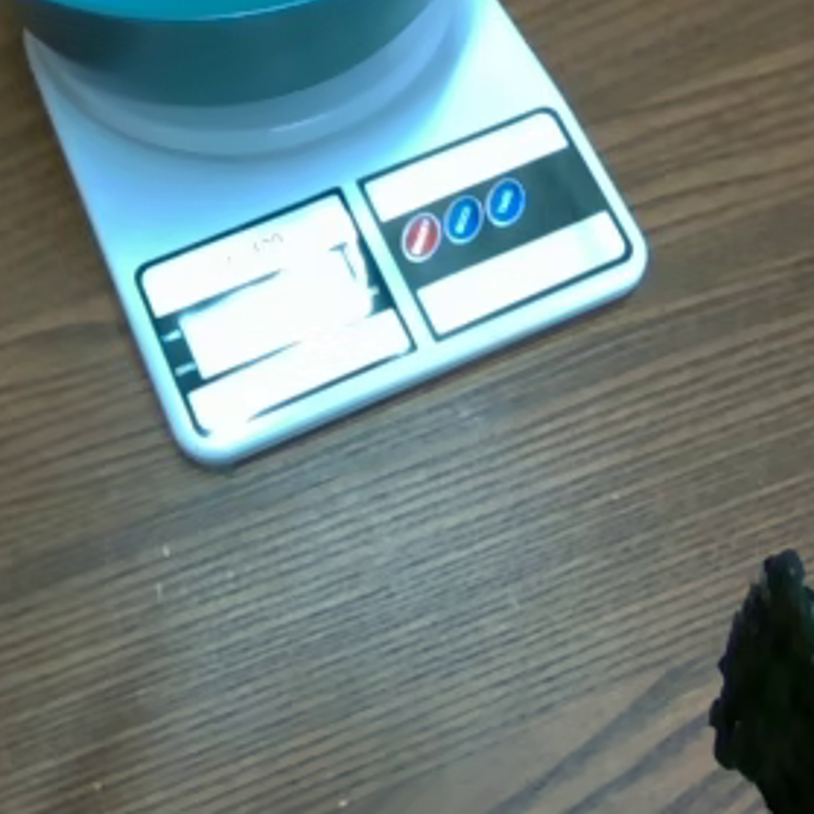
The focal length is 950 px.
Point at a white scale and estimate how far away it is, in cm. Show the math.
Pixel: (366, 226)
Endpoints: (105, 261), (551, 78)
Apparent size = √((551 - 105)² + (261 - 78)²) = 482 px
Actual size ≈ 15.2 cm
Depth = focal length · actual size / apparent size = 950 · 15.2 / 482 = 30.0 cm
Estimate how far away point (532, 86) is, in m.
0.303
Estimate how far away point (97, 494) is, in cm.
27.7
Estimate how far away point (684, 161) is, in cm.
31.6
